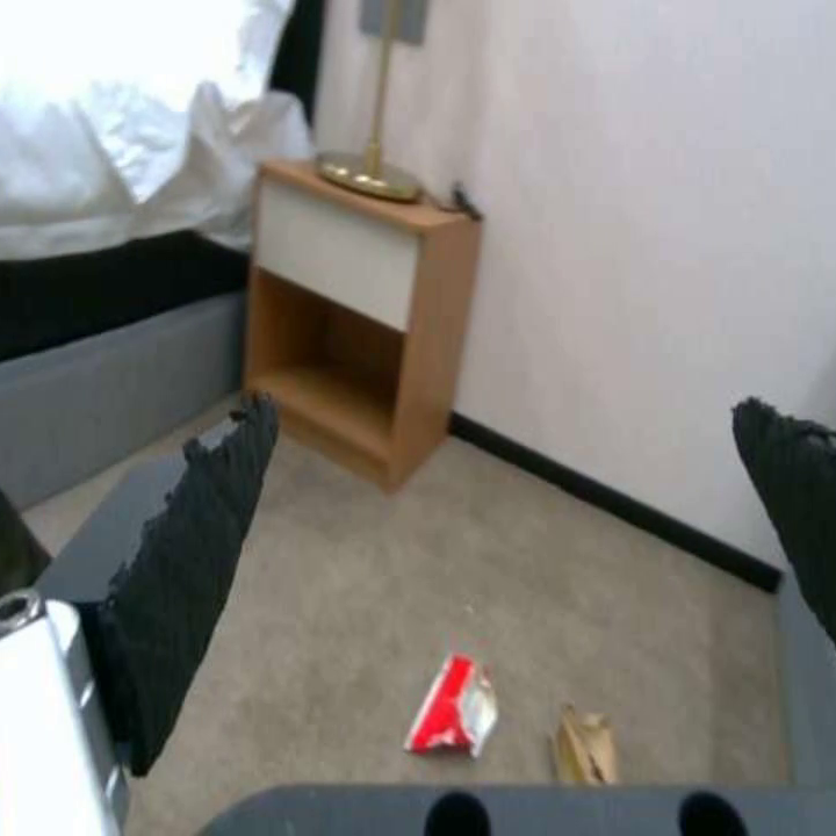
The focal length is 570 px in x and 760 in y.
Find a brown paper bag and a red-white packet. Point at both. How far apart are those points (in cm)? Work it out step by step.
Brown paper bag: pixel (584, 744), depth: about 77.3 cm
Red-white packet: pixel (451, 706), depth: about 81.1 cm
Difference across the image: about 18.6 cm
Depth difference = 81.1 - 77.3 = 3.8 cm
Distance = sqrt(difference across the image^2 + depth difference^2) = sqrt(18.6^2 + 3.8^2) = 19.0 cm
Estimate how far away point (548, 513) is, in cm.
130.8
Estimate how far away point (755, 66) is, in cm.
108.2
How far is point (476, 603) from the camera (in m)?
1.020
